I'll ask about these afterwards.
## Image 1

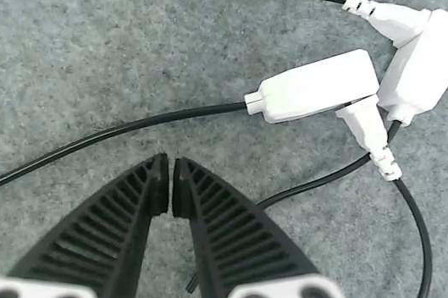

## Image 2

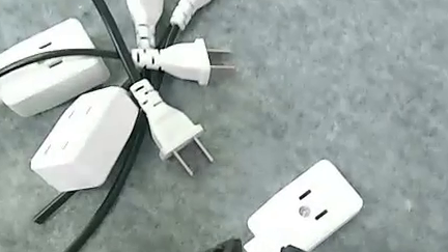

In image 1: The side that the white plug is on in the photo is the right.
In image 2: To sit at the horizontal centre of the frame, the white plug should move right.
